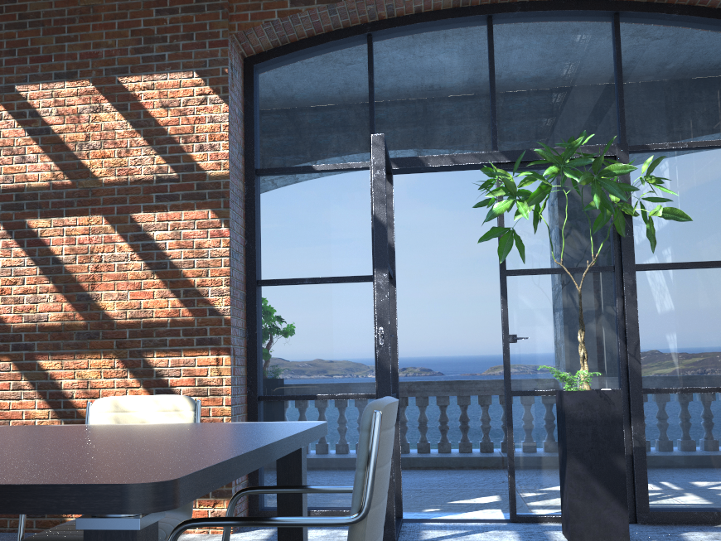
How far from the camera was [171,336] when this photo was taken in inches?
191

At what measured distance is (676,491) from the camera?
4.82m

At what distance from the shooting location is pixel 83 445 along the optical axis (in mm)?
1976

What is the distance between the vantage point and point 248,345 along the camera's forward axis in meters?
5.19

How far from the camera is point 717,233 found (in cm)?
503

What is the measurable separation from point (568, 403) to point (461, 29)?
281 centimetres

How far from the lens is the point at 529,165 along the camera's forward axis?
480cm

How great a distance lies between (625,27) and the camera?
5306 millimetres

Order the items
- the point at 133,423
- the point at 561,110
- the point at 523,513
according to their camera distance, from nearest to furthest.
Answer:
1. the point at 133,423
2. the point at 523,513
3. the point at 561,110

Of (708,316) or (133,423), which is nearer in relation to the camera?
(133,423)

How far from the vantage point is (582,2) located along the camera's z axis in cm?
528

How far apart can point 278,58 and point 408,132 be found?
112cm

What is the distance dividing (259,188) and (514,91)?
6.39ft

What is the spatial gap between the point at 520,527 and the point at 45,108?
4322 mm

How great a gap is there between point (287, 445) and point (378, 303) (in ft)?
7.55

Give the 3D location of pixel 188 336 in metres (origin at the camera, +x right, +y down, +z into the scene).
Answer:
(-1.14, 0.44, 4.84)

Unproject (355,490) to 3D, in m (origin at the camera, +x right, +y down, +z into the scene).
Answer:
(-0.01, 0.54, 1.77)

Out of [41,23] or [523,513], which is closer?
[523,513]

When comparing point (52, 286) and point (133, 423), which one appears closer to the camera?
point (133, 423)

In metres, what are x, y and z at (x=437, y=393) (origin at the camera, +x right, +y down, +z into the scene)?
(0.89, 1.40, 8.35)

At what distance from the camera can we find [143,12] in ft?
17.1

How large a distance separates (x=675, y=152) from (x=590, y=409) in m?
2.01

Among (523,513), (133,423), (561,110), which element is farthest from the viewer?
(561,110)
